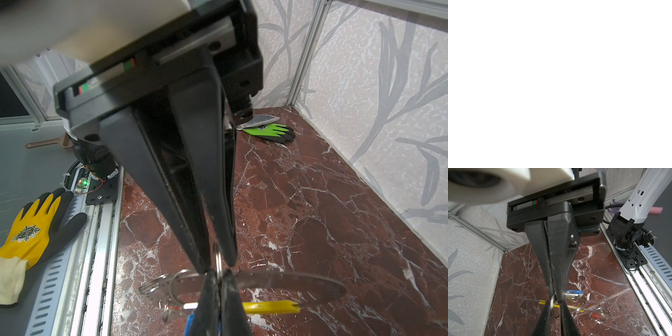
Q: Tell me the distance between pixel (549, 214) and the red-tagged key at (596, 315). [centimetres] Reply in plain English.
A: The distance of pixel (549, 214) from the red-tagged key at (596, 315) is about 37.7 centimetres.
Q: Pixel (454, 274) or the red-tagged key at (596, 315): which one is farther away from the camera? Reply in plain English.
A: Of pixel (454, 274) and the red-tagged key at (596, 315), the more remote from the camera is pixel (454, 274).
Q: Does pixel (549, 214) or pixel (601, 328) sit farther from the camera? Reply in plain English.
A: Out of pixel (549, 214) and pixel (601, 328), the one further from the camera is pixel (601, 328).
